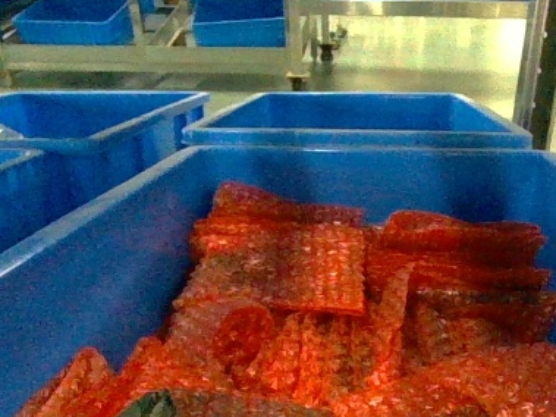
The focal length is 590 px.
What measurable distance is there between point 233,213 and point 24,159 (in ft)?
0.644

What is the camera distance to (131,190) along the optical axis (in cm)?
42.5

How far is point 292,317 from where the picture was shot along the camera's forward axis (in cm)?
38.9

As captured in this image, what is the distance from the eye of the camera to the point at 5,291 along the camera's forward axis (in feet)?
0.933

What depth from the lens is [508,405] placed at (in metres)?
0.262

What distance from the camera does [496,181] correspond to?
1.791 ft

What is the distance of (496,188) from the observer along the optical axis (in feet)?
1.795

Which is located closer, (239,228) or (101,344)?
(101,344)

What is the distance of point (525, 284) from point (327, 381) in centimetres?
21.0

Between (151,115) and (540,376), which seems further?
(151,115)

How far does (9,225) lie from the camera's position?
1.781 feet

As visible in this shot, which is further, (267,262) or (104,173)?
(104,173)

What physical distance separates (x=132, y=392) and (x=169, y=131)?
62.0cm

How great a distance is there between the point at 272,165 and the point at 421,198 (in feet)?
0.480

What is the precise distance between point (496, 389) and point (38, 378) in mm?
227

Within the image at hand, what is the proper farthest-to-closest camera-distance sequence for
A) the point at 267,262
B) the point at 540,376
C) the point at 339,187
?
the point at 339,187
the point at 267,262
the point at 540,376

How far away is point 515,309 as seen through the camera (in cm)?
43.8

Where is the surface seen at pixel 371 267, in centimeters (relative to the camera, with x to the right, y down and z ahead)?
(7.4, 4.7, 45.7)

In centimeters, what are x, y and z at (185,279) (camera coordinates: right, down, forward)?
(-7.6, 6.0, 50.0)

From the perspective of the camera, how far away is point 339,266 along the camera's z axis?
0.444m

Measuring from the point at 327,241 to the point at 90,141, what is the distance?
11.43 inches

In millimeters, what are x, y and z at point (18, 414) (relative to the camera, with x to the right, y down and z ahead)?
(-120, 96, 280)

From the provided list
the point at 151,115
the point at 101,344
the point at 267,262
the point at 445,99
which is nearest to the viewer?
the point at 101,344
